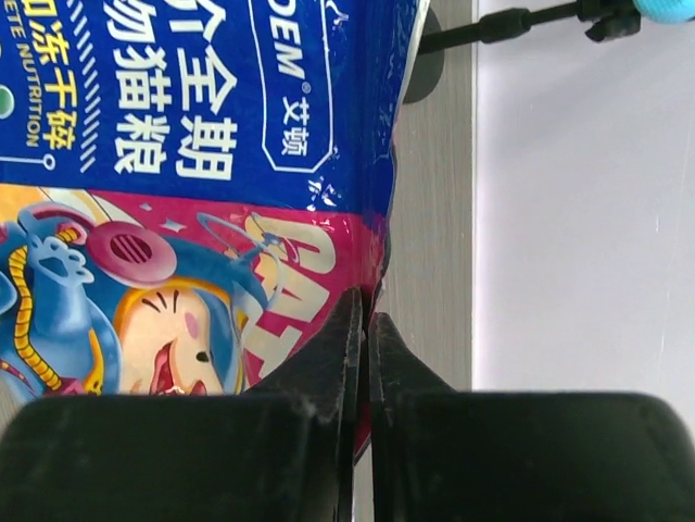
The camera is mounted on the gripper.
Pixel (618, 99) sits forty-eight centimetres from the camera.
Of pixel (172, 154) and pixel (441, 291), the more remote from the camera is pixel (441, 291).
Looking at pixel (666, 152) and pixel (8, 342), the one further back is pixel (666, 152).
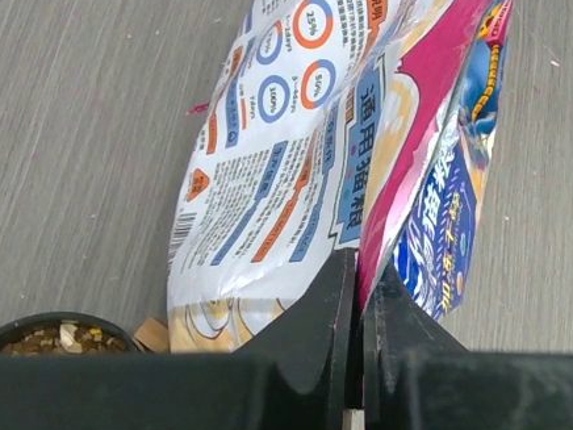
Pixel (196, 211) sits thirty-two centimetres from the camera.
Of pixel (47, 82) and pixel (222, 271), the more remote from the camera is pixel (47, 82).
Looking at pixel (55, 161) and pixel (446, 208), the one further back is pixel (55, 161).
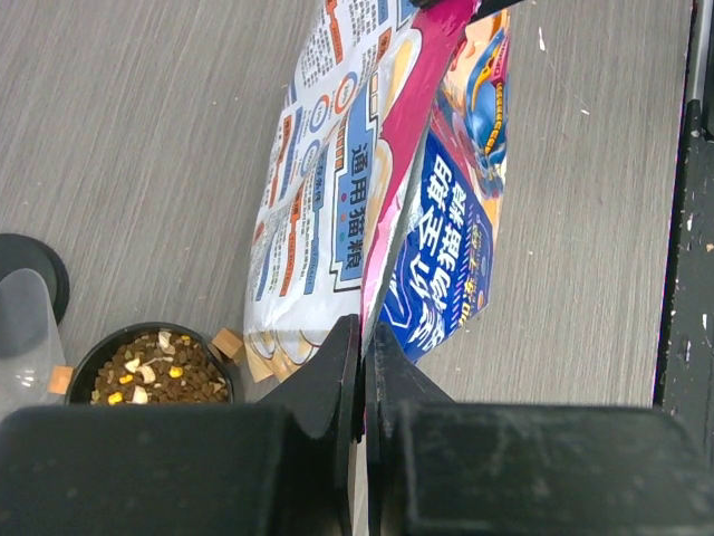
Pixel (607, 294) sits forty-four centimetres from the camera.
Looking at pixel (581, 392) and pixel (638, 423), the one further back is pixel (581, 392).
